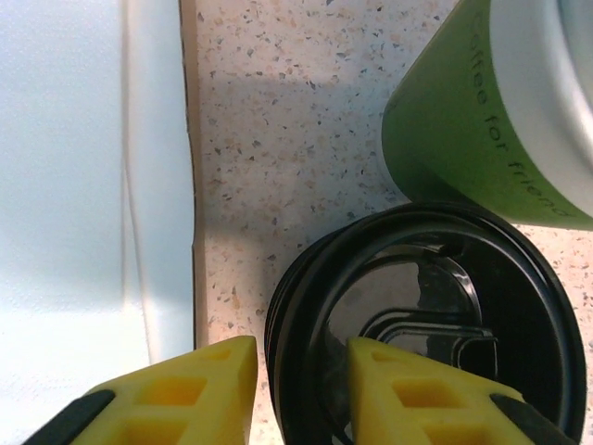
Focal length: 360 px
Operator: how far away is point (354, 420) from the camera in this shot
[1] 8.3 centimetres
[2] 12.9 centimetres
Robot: [1] 8.3 centimetres
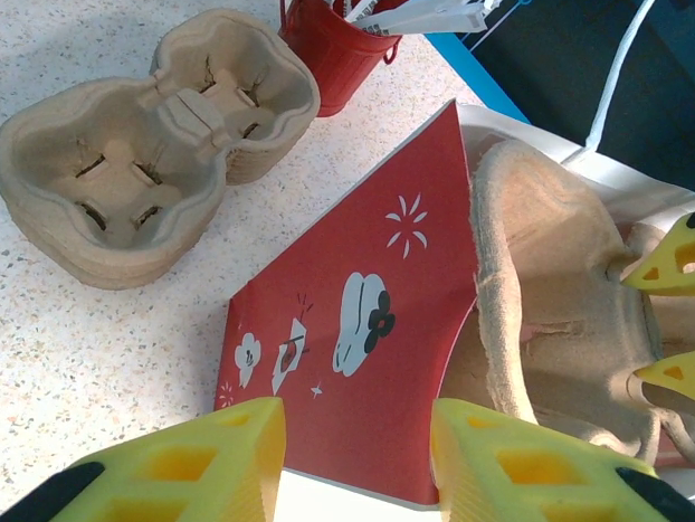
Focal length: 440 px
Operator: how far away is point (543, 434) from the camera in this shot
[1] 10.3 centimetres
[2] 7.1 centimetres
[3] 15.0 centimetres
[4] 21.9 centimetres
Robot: [2] 7.1 centimetres
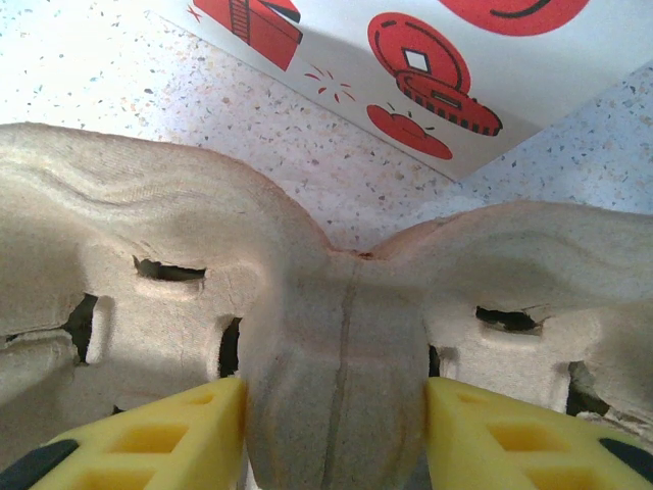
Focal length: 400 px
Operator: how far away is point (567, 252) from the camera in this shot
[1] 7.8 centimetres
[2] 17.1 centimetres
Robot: [1] 7.8 centimetres
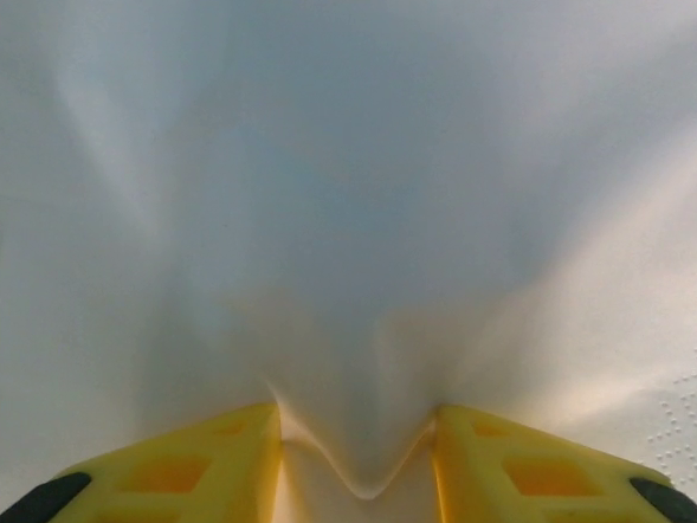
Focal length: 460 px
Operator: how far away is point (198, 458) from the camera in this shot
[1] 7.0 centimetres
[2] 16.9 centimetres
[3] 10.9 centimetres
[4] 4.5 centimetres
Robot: [1] 7.0 centimetres
